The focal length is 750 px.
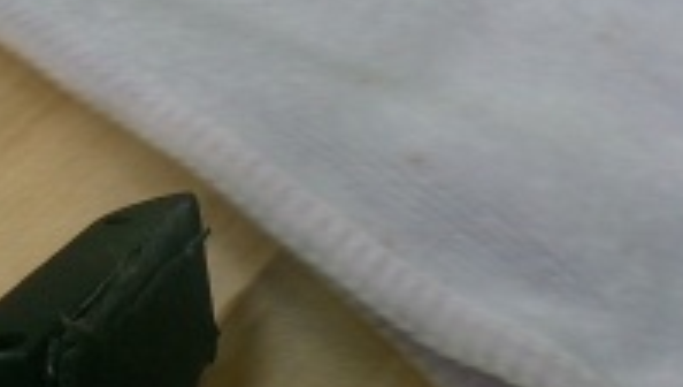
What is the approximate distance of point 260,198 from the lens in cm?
9.4

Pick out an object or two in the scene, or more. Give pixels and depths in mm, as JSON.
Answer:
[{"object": "towel", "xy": [581, 60], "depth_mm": 105}]

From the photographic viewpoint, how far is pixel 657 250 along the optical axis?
0.092m

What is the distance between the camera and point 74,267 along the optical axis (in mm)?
77

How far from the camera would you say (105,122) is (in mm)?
116

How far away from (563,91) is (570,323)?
3.4cm

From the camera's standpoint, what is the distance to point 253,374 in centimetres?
10.0

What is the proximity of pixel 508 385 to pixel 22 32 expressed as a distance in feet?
0.258

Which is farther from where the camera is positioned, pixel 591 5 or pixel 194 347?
pixel 591 5

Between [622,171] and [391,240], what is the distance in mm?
33

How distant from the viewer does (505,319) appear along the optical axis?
8.6cm

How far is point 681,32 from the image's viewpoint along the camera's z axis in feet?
0.351

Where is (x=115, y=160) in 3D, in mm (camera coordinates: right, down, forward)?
(-31, -4, 112)

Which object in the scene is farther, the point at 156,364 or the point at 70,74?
the point at 70,74

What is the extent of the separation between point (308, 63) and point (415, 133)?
0.018m

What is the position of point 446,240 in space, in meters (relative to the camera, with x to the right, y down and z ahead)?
(0.013, 0.006, 0.092)

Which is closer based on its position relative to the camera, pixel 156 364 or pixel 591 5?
pixel 156 364

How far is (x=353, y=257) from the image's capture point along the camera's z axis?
0.294ft
